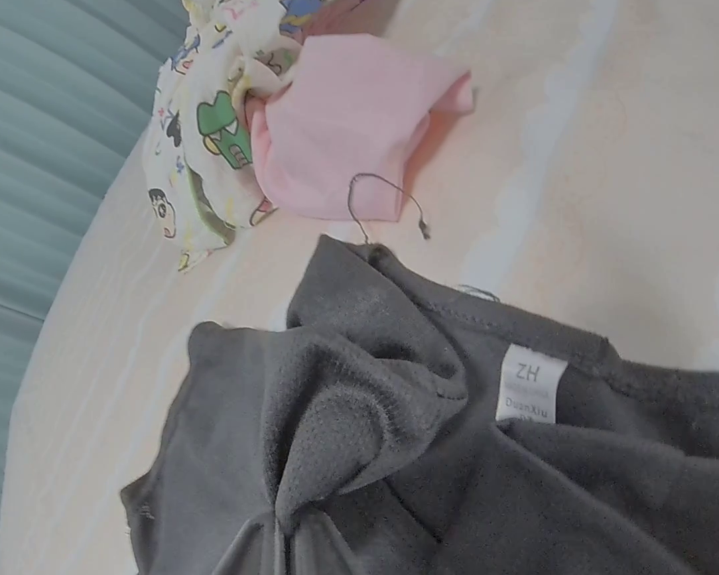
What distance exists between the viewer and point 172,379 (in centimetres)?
19.7

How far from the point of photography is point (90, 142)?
1013 mm

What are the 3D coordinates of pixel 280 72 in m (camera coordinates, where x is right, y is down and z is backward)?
(-0.041, -0.130, -0.187)

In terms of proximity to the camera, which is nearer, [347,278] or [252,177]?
[347,278]

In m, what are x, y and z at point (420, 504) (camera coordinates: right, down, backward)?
(0.021, 0.062, -0.090)

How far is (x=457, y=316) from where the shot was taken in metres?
0.106

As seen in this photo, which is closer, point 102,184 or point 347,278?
point 347,278

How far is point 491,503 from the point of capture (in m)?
0.094

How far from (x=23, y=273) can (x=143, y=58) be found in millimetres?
986

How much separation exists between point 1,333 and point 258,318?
160.1 cm

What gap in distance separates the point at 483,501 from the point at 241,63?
22.4 centimetres

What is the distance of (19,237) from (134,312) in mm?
1234

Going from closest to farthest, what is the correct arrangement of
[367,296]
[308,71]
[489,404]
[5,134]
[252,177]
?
[489,404]
[367,296]
[308,71]
[252,177]
[5,134]

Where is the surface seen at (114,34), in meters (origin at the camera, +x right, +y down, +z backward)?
(-0.861, -1.028, -0.955)

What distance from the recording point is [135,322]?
0.894 ft

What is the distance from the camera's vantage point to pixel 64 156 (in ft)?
3.127

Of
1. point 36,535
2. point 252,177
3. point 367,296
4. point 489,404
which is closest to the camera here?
point 489,404

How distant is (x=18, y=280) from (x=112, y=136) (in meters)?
0.686

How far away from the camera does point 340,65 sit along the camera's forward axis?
0.149 meters

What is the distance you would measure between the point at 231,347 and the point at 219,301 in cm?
5.3

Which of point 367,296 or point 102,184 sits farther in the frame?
point 102,184

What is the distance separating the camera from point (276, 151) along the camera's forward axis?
176 mm

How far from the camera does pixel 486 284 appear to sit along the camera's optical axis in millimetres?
117
